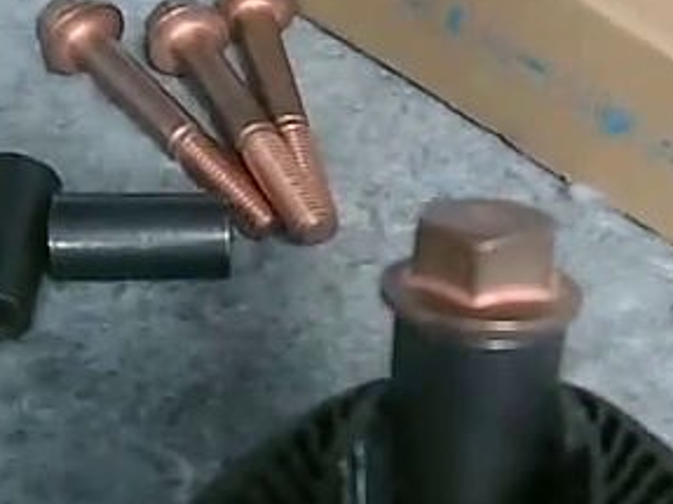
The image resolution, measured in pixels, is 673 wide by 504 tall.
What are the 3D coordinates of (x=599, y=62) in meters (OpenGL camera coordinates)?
(0.056, 0.041, -0.222)

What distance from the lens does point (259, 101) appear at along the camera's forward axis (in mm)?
250

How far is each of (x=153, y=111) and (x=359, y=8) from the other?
0.183 ft

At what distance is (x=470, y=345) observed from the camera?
110 millimetres

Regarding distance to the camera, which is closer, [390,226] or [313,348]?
[313,348]

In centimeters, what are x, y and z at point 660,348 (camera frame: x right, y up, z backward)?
(7.1, -2.2, -22.7)

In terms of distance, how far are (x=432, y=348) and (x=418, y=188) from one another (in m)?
0.139

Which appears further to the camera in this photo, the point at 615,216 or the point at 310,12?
the point at 310,12

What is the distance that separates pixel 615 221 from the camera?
247 mm

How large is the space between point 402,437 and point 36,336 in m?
0.119

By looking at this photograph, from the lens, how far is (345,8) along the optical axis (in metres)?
0.263

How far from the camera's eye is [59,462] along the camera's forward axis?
0.203m

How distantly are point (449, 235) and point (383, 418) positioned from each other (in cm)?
2.2

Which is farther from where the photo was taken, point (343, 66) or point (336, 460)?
point (343, 66)

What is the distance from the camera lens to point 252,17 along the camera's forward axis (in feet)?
0.859

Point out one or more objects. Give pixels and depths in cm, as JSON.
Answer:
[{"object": "copper bolt", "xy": [479, 261], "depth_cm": 10.8}]

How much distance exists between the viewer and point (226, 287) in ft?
0.748

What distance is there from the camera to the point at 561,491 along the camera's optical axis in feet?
0.383
